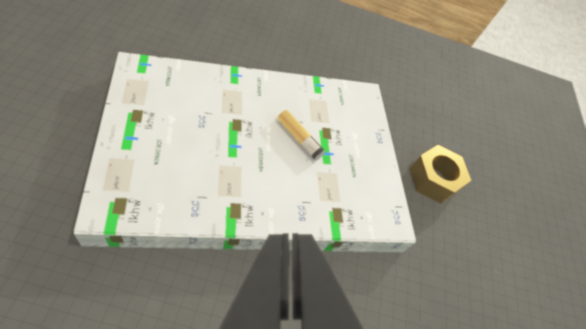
How far does the book near 240,162 lie from the point of view of this shot, in centimeters?
Answer: 27.0 centimeters.
I want to know how far the nut near 445,167 is from the camera. Measure in centimeters.
Answer: Looks like 32.9 centimeters.
Is the point at 290,108 more than 18 centimeters from where the picture was taken?
Answer: yes
the point at 195,177 further from lens than the point at 425,27
Answer: no
Determine the distance from the point at 287,126 to the book near 240,162. Measure in centimeters.
Answer: Roughly 4.6 centimeters.
